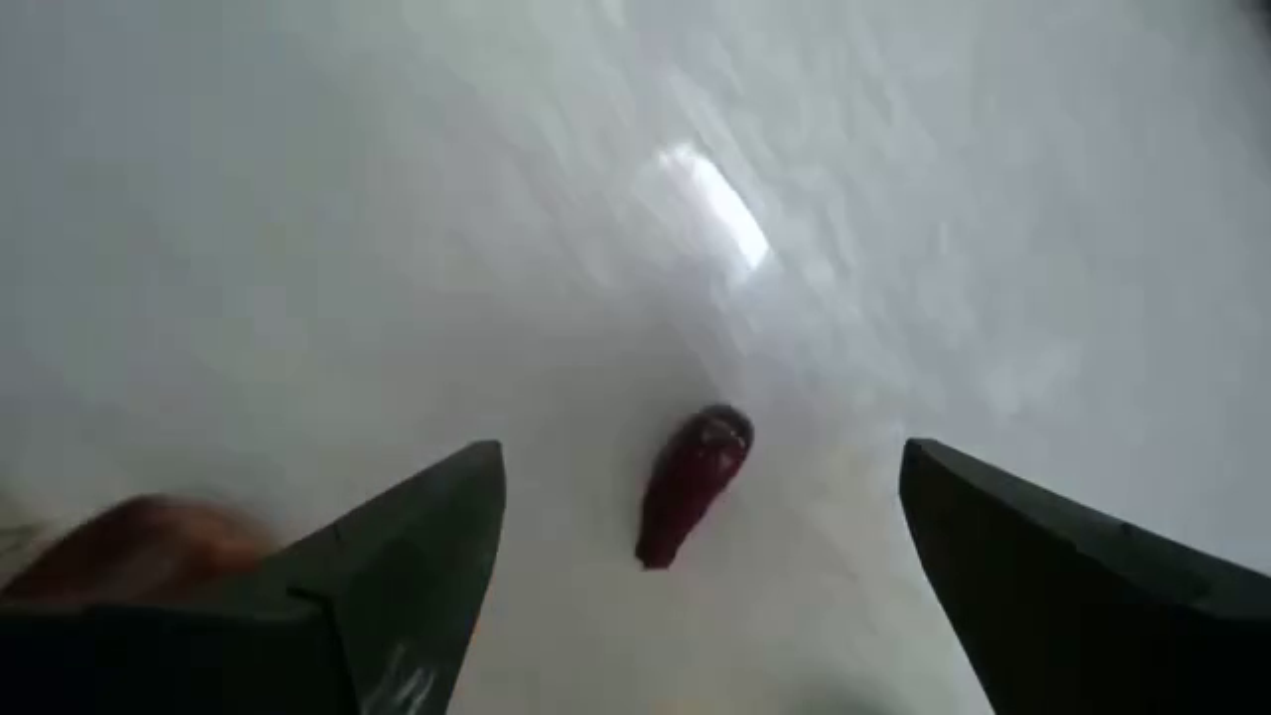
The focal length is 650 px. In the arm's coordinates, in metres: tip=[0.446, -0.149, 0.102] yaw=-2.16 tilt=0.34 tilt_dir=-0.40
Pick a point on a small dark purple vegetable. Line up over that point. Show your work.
Small dark purple vegetable: pixel (694, 483)
Where the gripper would land: (695, 412)
Offset right in the image ≈ -0.001 m
Offset up in the image ≈ -0.021 m
Image right, in the arm's axes = (cos(yaw), sin(yaw)) = (cos(-2.16), sin(-2.16)) = (-0.556, -0.831)
Image up, in the arm's axes = (-sin(yaw), cos(yaw)) = (0.831, -0.556)
Move = offset right * image right + offset up * image up = -0.001 * (-0.556, -0.831) + (-0.021) * (0.831, -0.556) = (-0.017, 0.013) m
Target = tip + move = (0.446, -0.149) + (-0.017, 0.013) = (0.429, -0.136) m
Length of the move = sqrt((-0.017)^2 + 0.013^2) = 0.021 m
Lined up to begin with (within 0.02 m)? 0.021 >= 0.02, so no
